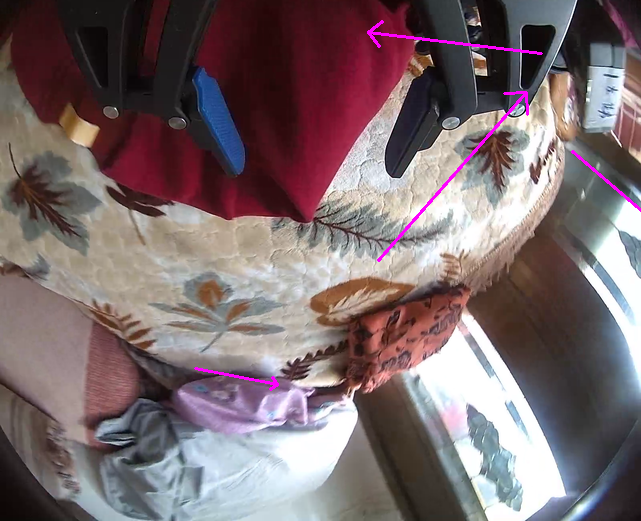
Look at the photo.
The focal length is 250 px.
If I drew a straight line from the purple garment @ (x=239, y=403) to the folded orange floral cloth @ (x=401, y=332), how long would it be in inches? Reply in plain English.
Around 10.7 inches, point to point.
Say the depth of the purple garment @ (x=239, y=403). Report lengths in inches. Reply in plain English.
It's about 11.3 inches away.
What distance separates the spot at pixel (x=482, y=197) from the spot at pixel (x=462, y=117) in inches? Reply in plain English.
Just about 11.1 inches.
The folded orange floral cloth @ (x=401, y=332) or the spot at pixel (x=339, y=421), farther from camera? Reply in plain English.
That's the spot at pixel (x=339, y=421).
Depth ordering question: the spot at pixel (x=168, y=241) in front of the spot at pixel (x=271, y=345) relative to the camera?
yes
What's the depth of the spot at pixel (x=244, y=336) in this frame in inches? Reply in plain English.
I'd estimate 12.6 inches.
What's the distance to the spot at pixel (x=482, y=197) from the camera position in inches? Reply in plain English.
I'd estimate 11.2 inches.
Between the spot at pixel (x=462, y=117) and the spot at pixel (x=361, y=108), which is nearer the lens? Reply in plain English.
The spot at pixel (x=462, y=117) is closest.
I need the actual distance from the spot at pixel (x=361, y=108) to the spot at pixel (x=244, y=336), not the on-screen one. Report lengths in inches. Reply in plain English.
approx 12.4 inches
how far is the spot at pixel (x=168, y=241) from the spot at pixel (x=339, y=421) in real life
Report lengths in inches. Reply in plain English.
That's roughly 22.6 inches.
